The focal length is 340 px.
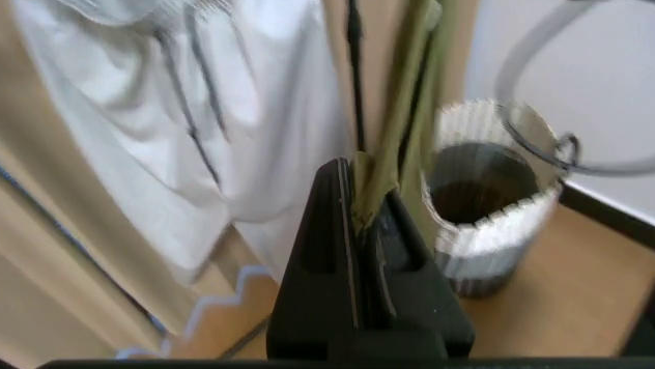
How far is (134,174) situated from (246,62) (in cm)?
34.4

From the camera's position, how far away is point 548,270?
43.76 inches

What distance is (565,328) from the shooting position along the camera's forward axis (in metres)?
0.983

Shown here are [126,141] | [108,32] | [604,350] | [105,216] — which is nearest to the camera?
[108,32]

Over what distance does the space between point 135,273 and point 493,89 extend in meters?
1.314

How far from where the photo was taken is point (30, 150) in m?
0.574

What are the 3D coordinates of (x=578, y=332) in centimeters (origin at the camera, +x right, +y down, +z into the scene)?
(71.8, 42.3, 97.1)

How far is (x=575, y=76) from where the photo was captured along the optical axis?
106.8cm

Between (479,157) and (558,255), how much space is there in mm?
437

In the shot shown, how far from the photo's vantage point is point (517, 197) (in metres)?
1.049

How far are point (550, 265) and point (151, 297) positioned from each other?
1.227 meters

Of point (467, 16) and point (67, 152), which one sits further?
point (467, 16)

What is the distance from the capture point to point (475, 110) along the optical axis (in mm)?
1013

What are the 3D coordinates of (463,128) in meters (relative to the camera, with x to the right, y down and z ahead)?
(0.413, -0.173, 1.036)

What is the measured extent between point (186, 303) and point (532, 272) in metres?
1.104

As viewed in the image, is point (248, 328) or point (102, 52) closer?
point (102, 52)

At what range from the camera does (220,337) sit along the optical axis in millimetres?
1011

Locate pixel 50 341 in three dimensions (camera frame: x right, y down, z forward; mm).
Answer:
(-656, 372, 787)

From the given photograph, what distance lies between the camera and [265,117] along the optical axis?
1.344 ft

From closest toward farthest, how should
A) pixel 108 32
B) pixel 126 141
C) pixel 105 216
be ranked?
pixel 108 32, pixel 126 141, pixel 105 216

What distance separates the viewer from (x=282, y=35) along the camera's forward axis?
13.78 inches

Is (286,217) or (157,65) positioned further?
(286,217)

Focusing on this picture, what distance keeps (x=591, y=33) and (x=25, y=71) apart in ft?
4.436
